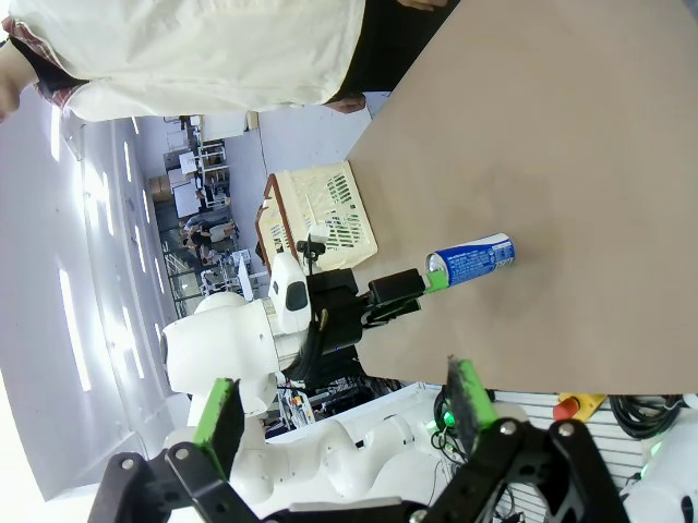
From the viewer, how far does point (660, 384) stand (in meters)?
0.36

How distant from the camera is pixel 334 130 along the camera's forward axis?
9.554ft

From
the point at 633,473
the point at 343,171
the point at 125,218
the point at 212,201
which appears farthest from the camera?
the point at 212,201

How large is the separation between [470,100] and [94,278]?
4.30 m

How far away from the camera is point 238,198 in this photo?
18.884ft

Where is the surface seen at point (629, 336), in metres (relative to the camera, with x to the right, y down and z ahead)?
(0.344, 0.083, 0.396)

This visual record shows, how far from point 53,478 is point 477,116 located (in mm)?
2868

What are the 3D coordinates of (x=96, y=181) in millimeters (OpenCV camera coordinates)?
(-3169, -1097, 4164)

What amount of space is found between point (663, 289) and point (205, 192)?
5.74 metres

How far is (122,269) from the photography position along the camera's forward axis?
462.2 cm

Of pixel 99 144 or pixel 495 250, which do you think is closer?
pixel 495 250

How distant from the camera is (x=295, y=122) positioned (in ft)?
12.11

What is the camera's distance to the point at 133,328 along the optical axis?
4.66 metres

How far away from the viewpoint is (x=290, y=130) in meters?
3.83

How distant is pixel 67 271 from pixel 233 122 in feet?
9.86

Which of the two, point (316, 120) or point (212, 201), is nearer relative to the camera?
point (316, 120)

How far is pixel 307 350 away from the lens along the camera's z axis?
17.11 inches

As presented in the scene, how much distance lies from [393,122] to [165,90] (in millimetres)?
446

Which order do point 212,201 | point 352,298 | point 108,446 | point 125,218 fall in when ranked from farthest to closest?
point 212,201, point 125,218, point 108,446, point 352,298

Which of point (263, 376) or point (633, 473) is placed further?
point (633, 473)

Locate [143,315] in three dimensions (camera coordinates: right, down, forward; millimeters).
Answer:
(-2791, 628, 4834)

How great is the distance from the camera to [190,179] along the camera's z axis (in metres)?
5.36

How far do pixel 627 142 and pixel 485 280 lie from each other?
1.116 feet
